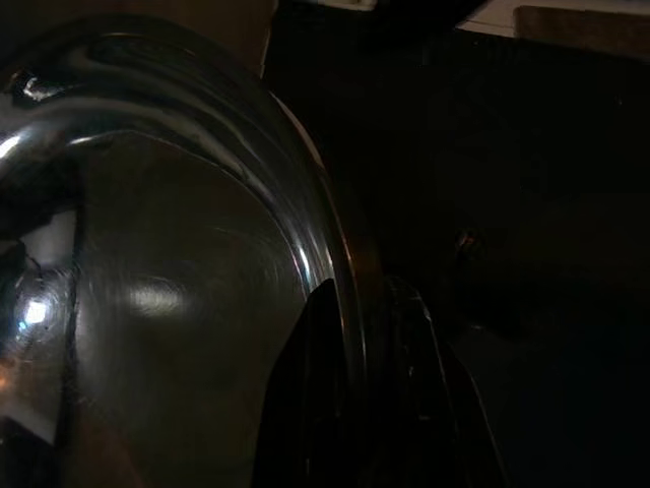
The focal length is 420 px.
Please tell me the depth of the spot at pixel x=77, y=258 as seen from the camera. 0.149 meters
Can you tell how far the spot at pixel x=120, y=107 is from the camera? 0.132 meters
Need to know the nearer one: the spot at pixel x=278, y=236 or the spot at pixel x=11, y=350. the spot at pixel x=278, y=236
Camera distance of the spot at pixel x=252, y=168? 0.116 meters
depth of the spot at pixel x=105, y=373 0.142 meters
Check: the spot at pixel x=360, y=299 nearer than 0.04 meters to camera? no
In the actual world, the spot at pixel x=278, y=236 is how far from the spot at pixel x=105, y=373? 0.082 meters
Please give distance of the spot at pixel x=11, y=350 from the spot at pixel x=77, y=258. 0.044 meters
